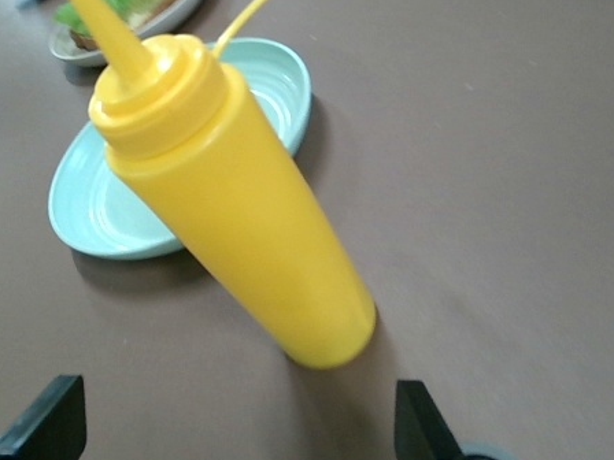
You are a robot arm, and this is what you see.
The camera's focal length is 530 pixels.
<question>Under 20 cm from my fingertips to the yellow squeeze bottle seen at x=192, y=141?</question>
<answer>Yes.</answer>
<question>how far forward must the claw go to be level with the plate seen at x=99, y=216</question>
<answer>Estimated 19.9 cm.</answer>
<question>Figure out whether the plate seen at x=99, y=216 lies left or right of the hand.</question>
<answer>Left.</answer>
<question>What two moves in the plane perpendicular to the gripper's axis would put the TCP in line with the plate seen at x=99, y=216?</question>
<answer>It's 10.9 cm to the left and 2.4 cm up.</answer>
